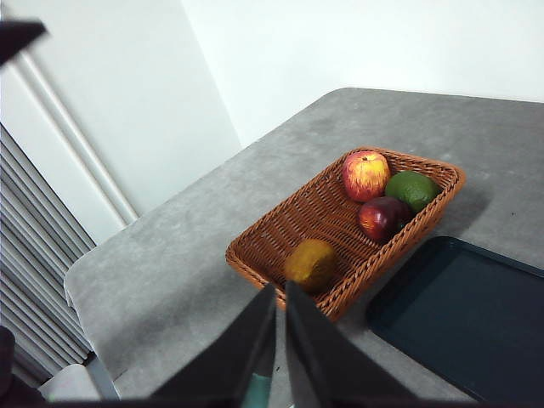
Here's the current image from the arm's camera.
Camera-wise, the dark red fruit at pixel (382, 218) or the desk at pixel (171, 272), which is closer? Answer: The dark red fruit is closest.
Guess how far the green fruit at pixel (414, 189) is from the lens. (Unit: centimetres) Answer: That's 49.0 centimetres.
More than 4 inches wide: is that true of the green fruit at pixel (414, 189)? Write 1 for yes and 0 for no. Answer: 0
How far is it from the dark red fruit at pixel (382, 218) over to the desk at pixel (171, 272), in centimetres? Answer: It comes to 34.4 centimetres.
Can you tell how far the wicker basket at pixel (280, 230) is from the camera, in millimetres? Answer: Approximately 556 millimetres.
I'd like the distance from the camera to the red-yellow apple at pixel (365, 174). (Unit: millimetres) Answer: Close to 541 millimetres.
